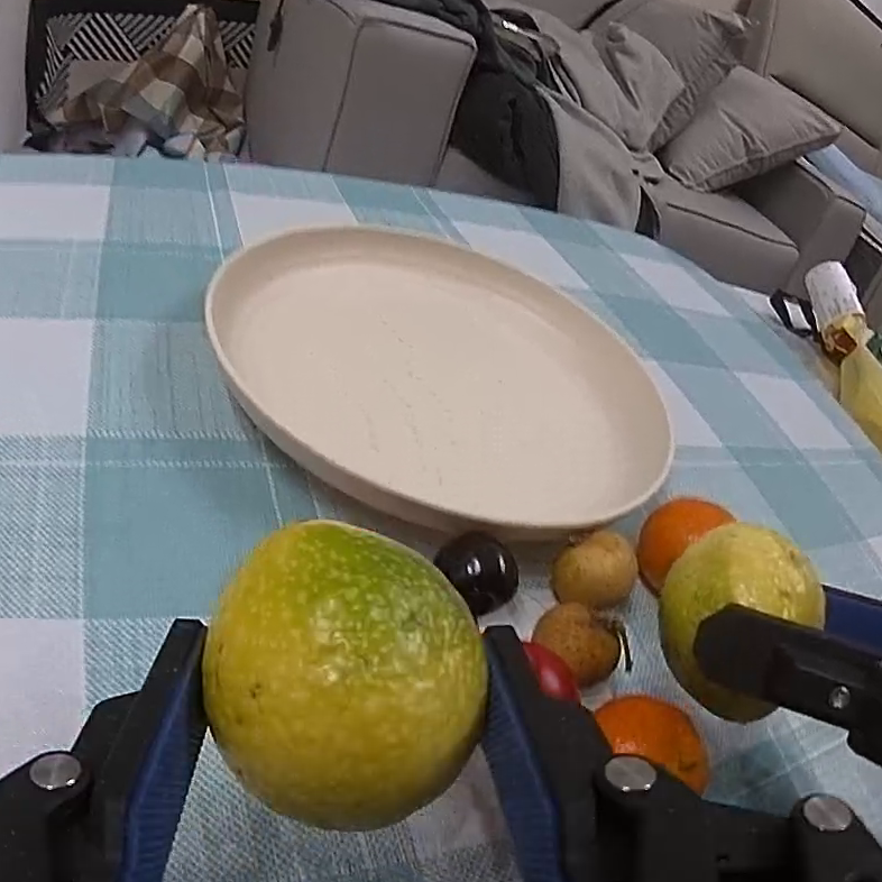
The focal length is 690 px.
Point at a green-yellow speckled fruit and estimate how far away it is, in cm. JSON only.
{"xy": [346, 665], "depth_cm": 9.3}
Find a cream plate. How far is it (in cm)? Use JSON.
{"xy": [432, 382], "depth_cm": 28.7}
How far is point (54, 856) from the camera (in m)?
0.06
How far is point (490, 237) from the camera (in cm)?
44.5
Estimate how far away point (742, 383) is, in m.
0.39
